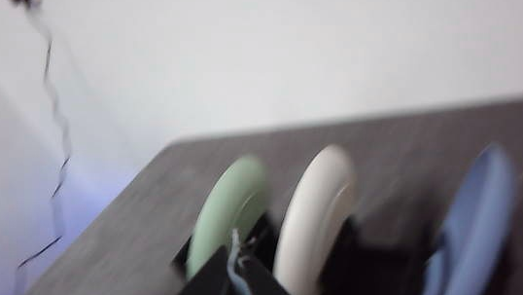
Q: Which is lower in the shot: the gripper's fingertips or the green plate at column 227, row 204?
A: the gripper's fingertips
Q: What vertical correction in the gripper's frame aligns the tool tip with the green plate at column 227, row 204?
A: down 15.5cm
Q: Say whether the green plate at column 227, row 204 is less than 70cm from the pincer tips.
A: yes
